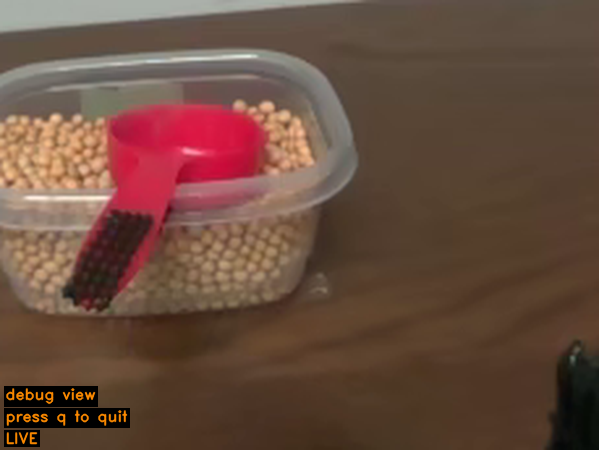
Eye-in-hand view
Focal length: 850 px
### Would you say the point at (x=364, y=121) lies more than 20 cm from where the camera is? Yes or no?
yes

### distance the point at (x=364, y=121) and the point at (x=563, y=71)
13.7 cm

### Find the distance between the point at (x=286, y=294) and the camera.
36.3 cm

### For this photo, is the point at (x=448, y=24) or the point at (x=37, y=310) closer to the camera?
the point at (x=37, y=310)

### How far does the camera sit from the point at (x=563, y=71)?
54.9 cm

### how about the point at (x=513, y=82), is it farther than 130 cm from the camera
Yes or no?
no

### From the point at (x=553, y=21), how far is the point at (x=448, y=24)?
6.9 cm

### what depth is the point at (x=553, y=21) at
61.2 cm

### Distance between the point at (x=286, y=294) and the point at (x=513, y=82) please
24.6 cm

